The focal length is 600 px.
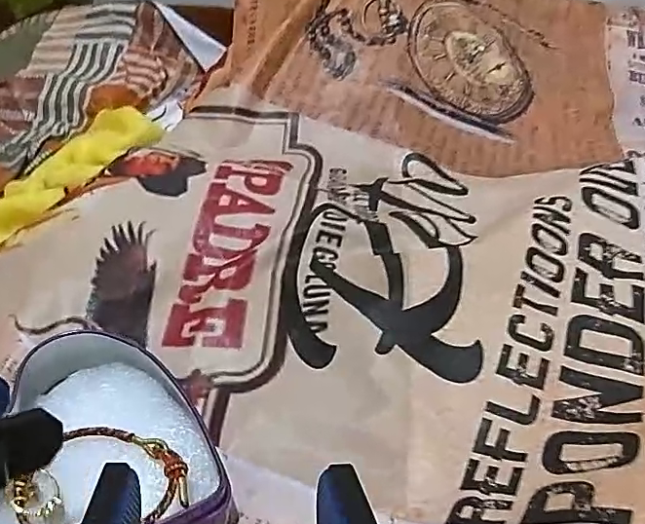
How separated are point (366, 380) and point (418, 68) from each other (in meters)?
0.35

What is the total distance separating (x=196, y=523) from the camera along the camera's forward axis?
0.19m

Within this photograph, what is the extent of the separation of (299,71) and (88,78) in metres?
0.54

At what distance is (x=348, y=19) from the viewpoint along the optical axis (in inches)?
20.11

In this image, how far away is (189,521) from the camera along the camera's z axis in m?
0.18

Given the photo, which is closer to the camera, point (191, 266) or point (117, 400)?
point (117, 400)

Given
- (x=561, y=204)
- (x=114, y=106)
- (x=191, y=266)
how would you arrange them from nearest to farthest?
1. (x=191, y=266)
2. (x=561, y=204)
3. (x=114, y=106)

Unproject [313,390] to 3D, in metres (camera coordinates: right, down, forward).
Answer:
(-0.003, 0.054, 0.252)

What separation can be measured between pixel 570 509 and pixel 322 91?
39.7cm

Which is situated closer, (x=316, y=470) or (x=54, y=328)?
(x=316, y=470)

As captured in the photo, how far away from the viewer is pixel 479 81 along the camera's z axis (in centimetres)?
53.1

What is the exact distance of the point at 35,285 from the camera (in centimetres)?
27.1

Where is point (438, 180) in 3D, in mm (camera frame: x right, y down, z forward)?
(85, -59, 428)

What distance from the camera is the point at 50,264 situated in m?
0.28

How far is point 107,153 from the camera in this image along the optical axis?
0.50 meters

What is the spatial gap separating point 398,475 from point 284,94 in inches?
14.16

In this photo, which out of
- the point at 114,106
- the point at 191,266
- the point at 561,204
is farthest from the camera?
the point at 114,106

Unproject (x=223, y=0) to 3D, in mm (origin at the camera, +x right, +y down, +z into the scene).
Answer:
(-245, -726, 1536)

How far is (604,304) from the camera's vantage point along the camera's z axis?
0.907 ft

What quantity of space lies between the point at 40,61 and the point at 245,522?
947mm

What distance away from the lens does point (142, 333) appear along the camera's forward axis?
272 mm

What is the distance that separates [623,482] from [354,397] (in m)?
0.12

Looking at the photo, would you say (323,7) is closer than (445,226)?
No
